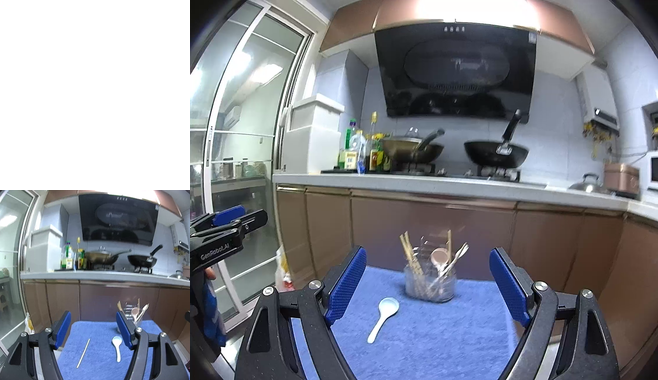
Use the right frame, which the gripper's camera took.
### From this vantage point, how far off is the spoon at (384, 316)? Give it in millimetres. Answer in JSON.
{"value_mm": 363}

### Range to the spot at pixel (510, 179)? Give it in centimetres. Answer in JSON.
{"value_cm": 77.6}

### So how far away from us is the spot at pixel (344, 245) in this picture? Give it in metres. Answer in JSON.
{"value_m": 0.631}

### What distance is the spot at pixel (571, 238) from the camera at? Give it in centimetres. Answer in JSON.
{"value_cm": 47.5}

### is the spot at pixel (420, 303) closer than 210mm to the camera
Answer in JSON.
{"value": false}

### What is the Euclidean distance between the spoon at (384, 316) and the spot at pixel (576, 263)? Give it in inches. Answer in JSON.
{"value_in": 26.8}

